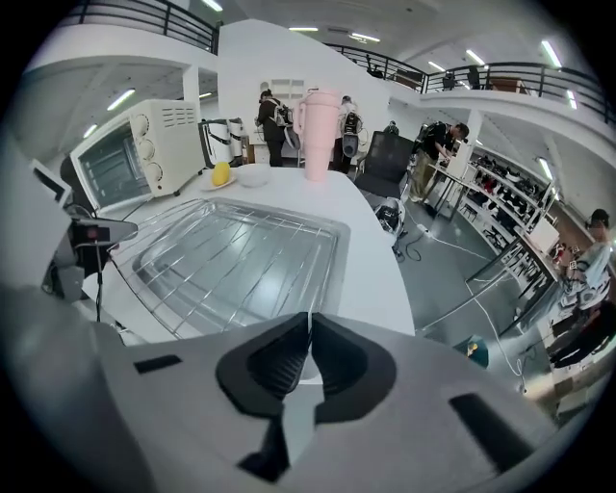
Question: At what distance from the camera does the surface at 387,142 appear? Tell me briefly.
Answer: Roughly 1.348 m.

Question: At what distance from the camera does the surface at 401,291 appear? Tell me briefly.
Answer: Roughly 0.177 m.

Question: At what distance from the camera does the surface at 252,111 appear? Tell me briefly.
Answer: Roughly 2.433 m.

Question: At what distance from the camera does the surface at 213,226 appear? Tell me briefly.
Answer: Roughly 0.248 m.

